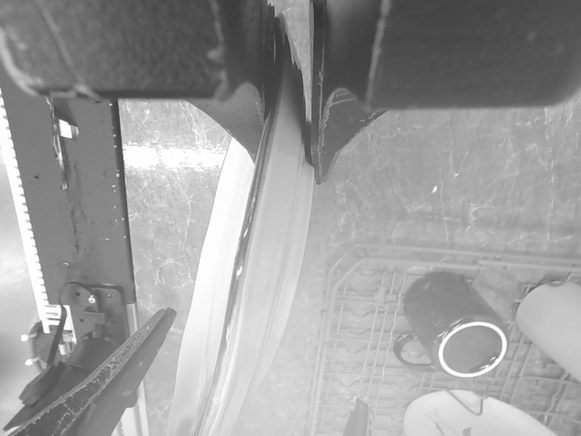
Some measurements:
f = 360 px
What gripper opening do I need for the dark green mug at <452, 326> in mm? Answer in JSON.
{"estimate_mm": 106}

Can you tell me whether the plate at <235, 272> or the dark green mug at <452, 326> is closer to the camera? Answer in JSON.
{"estimate": "plate"}

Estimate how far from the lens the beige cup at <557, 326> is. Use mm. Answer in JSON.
{"estimate_mm": 386}

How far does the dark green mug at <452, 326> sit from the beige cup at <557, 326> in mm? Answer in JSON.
{"estimate_mm": 137}

